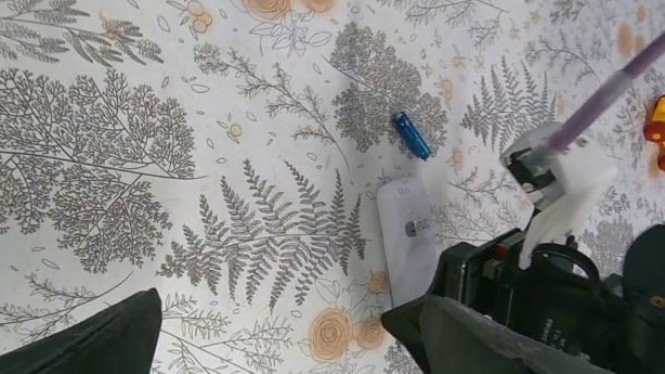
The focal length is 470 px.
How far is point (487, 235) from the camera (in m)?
0.437
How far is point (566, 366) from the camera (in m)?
0.090
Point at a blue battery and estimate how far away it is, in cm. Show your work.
Location: (403, 124)
Edge pixels: (396, 115), (427, 158)
Size in the image = √((427 - 396)² + (158 - 115)²) = 53 px
Real size ≈ 4.3 cm
Depth = focal length · real size / size in the image = 470 · 4.3 / 53 = 38.1 cm
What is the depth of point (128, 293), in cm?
26.1
